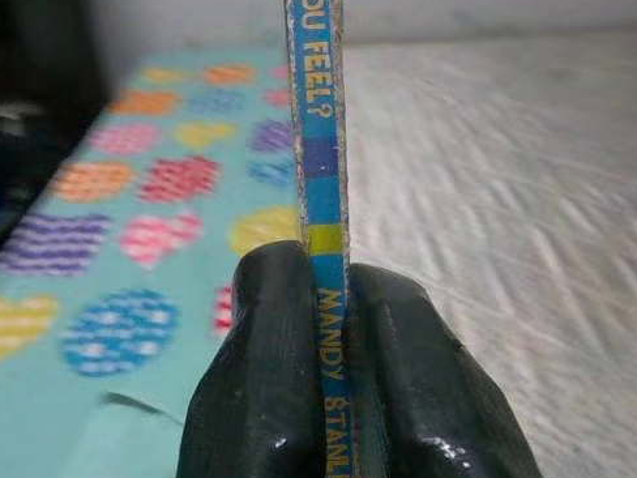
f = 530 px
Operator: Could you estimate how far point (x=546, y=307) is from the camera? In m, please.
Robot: ~0.589 m
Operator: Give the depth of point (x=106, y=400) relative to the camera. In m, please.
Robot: ~0.501 m
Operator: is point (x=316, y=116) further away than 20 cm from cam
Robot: no
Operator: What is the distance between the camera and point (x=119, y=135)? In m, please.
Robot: ~0.984 m
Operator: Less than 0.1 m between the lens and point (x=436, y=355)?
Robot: yes
